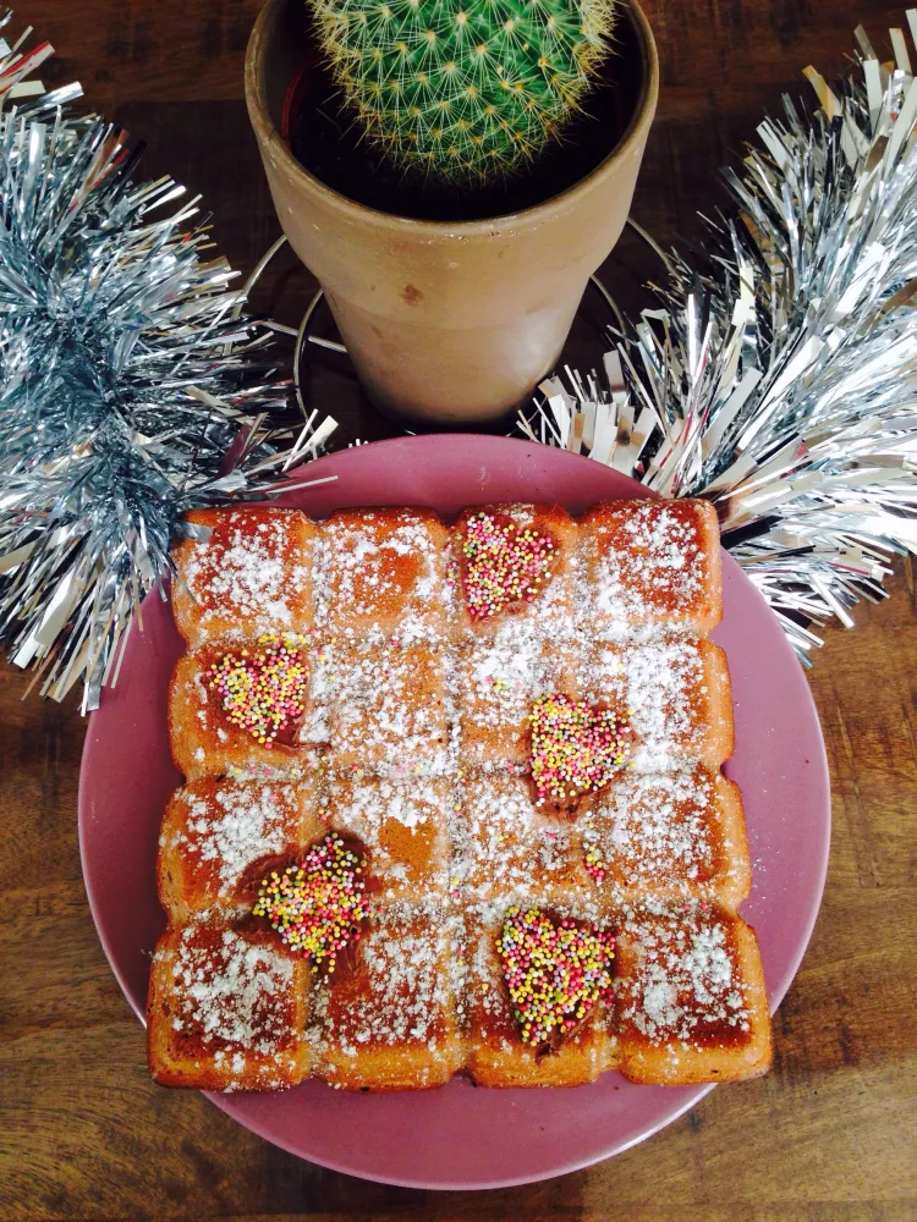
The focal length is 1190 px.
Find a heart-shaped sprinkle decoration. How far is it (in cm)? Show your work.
Position in the image: (553, 973)
Edges: (544, 913), (558, 1045)
Size in the image = sqrt((558 - 544)**2 + (1045 - 913)**2) = 133 px
Real size ~ 4.4 cm
Distance = focal length * real size / size in the image = 1190 * 4.4 / 133 = 39.4 cm
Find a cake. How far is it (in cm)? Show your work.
Position in the image: (451, 803)
Edges: (226, 510), (666, 1082)
Size in the image = sqrt((666 - 226)**2 + (1082 - 510)**2) = 722 px
Real size ~ 25.2 cm
Distance = focal length * real size / size in the image = 1190 * 25.2 / 722 = 41.5 cm
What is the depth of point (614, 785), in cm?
41.5
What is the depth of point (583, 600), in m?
0.436
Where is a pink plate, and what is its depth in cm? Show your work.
Position in the image: (465, 1112)
Edges: (141, 1014), (789, 648)
Size in the image = sqrt((789 - 141)**2 + (1014 - 648)**2) = 744 px
Real size ~ 26.2 cm
Distance = focal length * real size / size in the image = 1190 * 26.2 / 744 = 41.9 cm
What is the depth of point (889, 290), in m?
0.440
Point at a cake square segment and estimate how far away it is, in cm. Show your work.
Position in the image: (390, 1011)
Edges: (357, 1089), (428, 917)
Size in the image = sqrt((428 - 357)**2 + (1089 - 917)**2) = 186 px
Real size ~ 6.2 cm
Distance = focal length * real size / size in the image = 1190 * 6.2 / 186 = 39.7 cm
